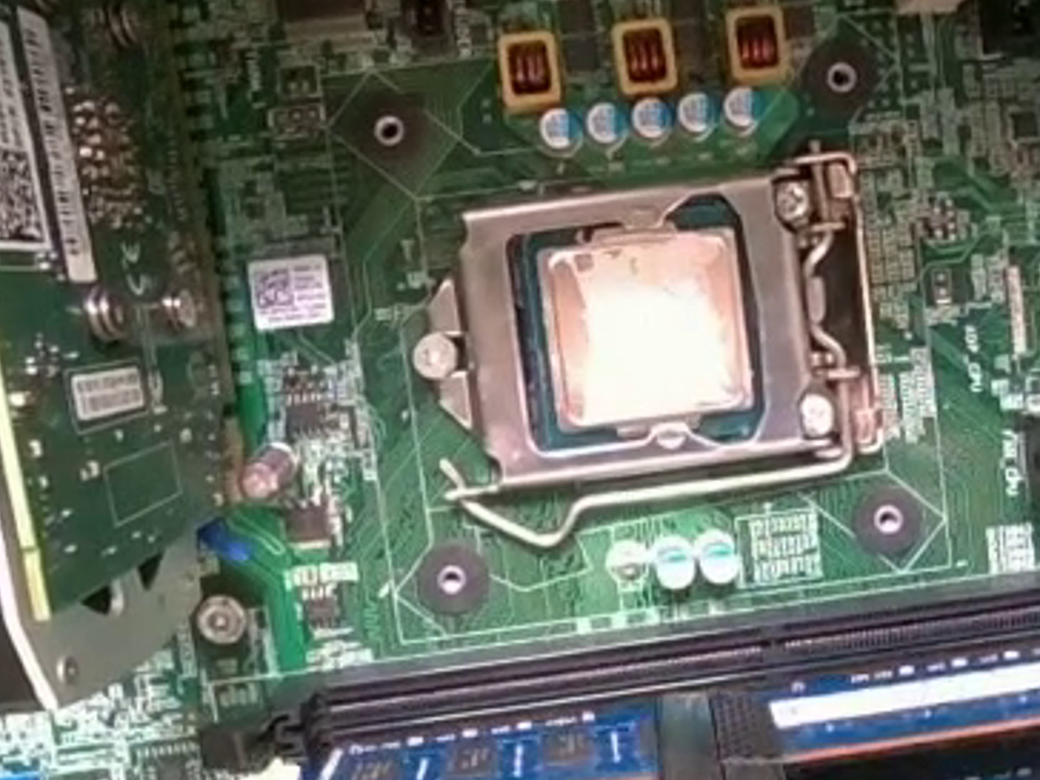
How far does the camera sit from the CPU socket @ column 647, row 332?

I'd say 18 centimetres.

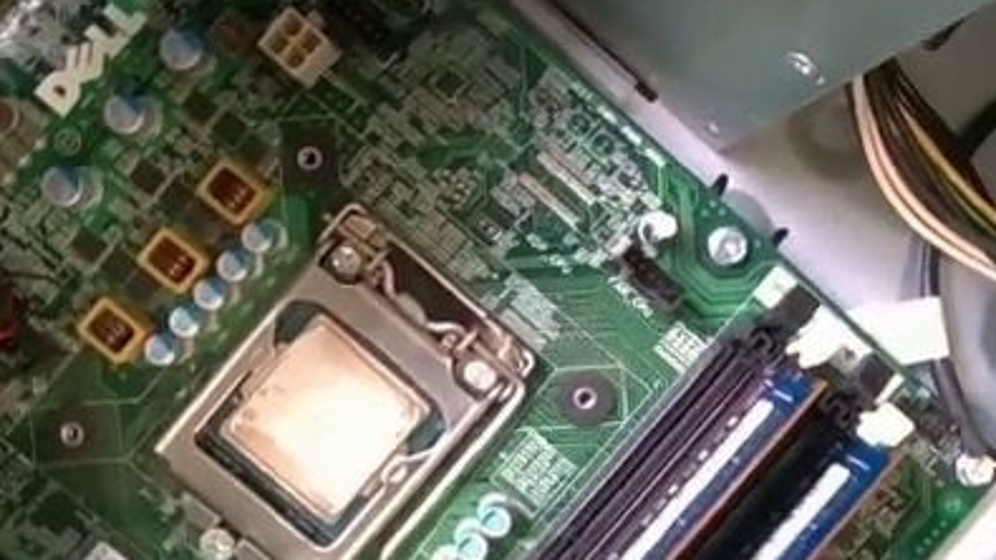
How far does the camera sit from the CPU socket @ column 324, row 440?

I'd say 20 centimetres.

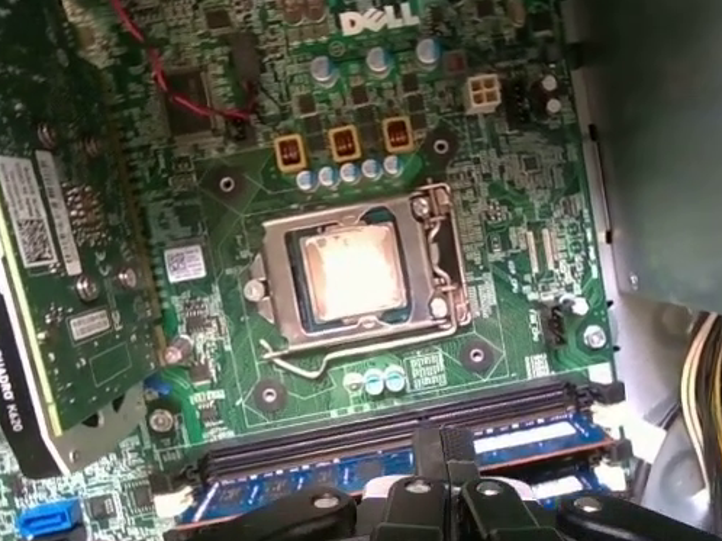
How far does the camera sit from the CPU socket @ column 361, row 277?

I'd say 20 centimetres.

